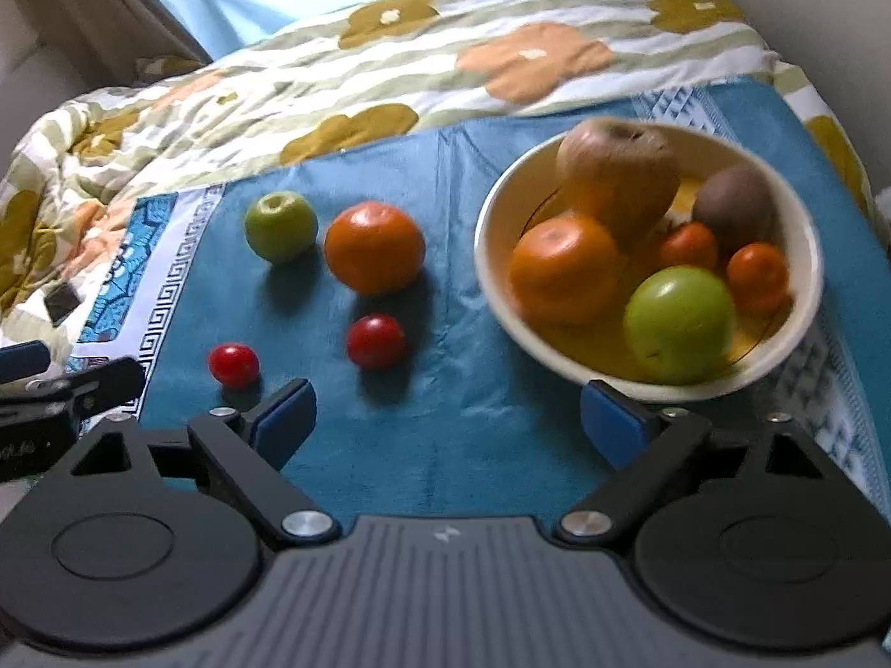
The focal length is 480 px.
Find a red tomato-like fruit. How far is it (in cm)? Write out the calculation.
Pixel: (376, 343)
Endpoints: (347, 351), (402, 333)
Size in the image = sqrt((402 - 347)^2 + (351 - 333)^2) = 58 px
True size: about 3.3 cm
Depth = focal length * true size / size in the image = 480 * 3.3 / 58 = 27.3 cm
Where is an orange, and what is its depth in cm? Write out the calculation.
Pixel: (373, 242)
Endpoints: (340, 214), (409, 283)
Size in the image = sqrt((409 - 340)^2 + (283 - 214)^2) = 98 px
True size: about 6.0 cm
Depth = focal length * true size / size in the image = 480 * 6.0 / 98 = 29.4 cm
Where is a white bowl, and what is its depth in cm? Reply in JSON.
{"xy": [525, 187], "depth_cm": 29.5}
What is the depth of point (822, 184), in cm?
25.4
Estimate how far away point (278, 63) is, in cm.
106.9
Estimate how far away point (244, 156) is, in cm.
85.1
